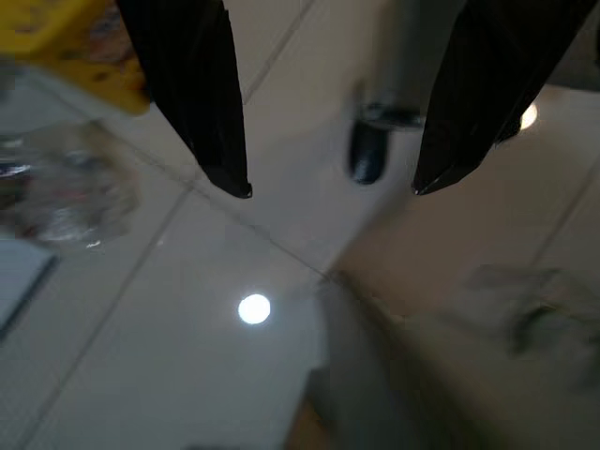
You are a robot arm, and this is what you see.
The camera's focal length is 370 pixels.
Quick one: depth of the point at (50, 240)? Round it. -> 61 centimetres
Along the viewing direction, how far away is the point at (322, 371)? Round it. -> 67 centimetres
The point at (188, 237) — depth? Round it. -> 65 centimetres
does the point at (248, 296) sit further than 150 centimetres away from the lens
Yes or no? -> no
